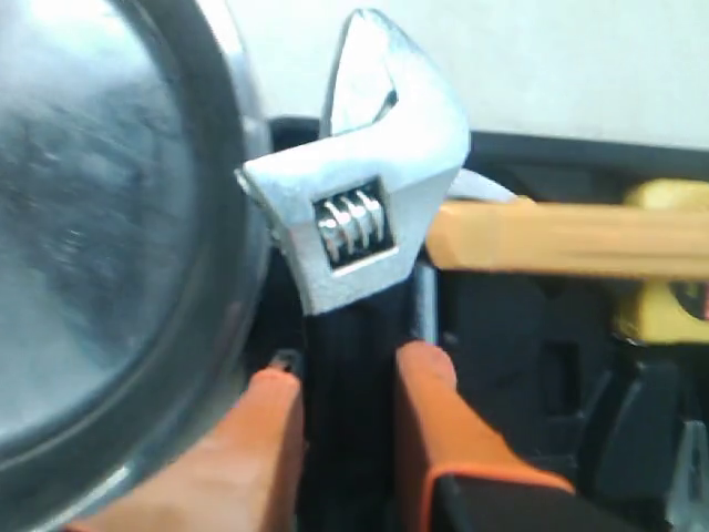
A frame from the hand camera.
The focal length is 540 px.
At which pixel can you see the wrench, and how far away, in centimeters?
<359, 212>, 9.7 cm
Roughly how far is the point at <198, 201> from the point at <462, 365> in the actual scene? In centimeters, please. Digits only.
10.7
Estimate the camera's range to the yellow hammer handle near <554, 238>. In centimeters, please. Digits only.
17.9
